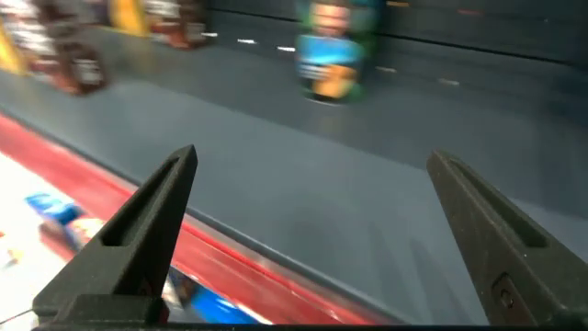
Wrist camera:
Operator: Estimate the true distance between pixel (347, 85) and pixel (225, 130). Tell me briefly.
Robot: Approximately 5.8 inches.
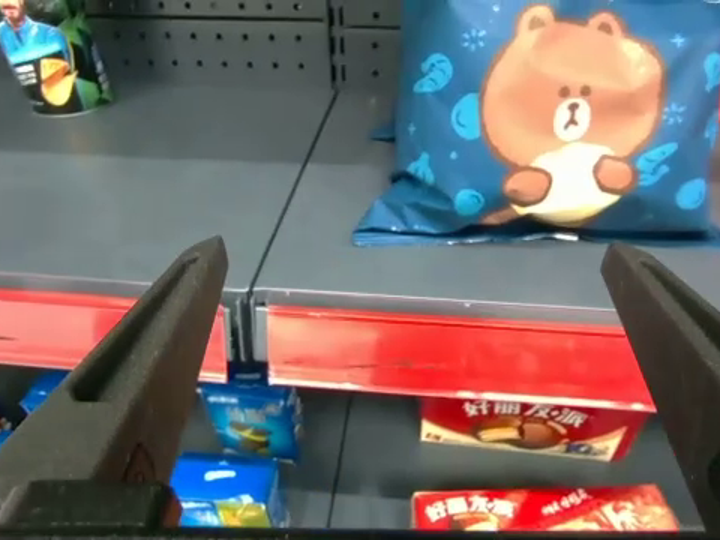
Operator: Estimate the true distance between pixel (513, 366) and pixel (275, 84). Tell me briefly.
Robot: Approximately 14.2 inches.
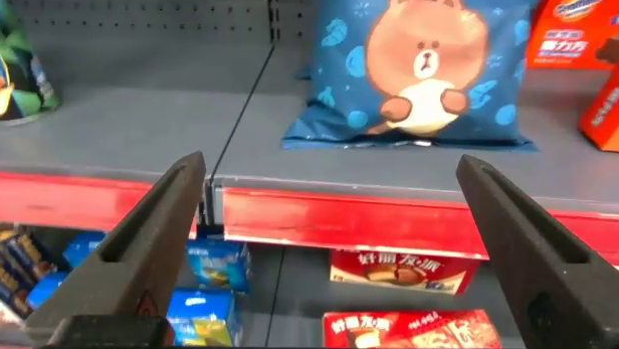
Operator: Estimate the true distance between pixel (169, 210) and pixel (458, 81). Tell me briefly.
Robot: Approximately 9.1 inches.
